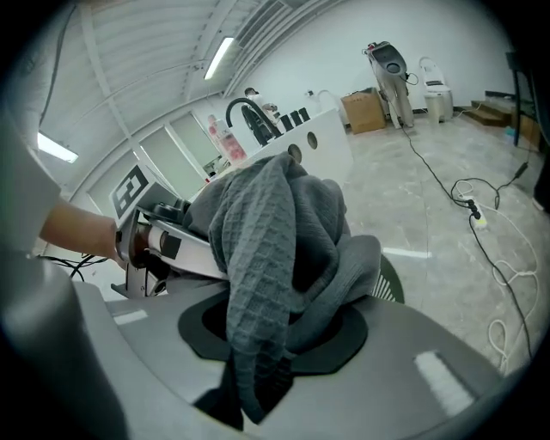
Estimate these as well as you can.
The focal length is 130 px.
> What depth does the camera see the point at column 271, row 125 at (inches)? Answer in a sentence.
Relative to the camera, the point at column 271, row 125 sits at a depth of 21.1 inches.
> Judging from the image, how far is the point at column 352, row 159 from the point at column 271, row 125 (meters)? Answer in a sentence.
The distance of the point at column 352, row 159 from the point at column 271, row 125 is about 0.914 meters.
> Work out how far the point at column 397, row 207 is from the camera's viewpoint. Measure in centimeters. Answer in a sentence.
Looking through the camera, the point at column 397, row 207 is about 54.5 centimeters away.
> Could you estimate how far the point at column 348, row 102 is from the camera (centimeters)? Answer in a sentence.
From the viewpoint of this photo, the point at column 348, row 102 is 141.8 centimeters away.
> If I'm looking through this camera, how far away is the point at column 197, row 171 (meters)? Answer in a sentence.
The distance from the camera to the point at column 197, row 171 is 2.956 meters.
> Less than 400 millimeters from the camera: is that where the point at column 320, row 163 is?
No.
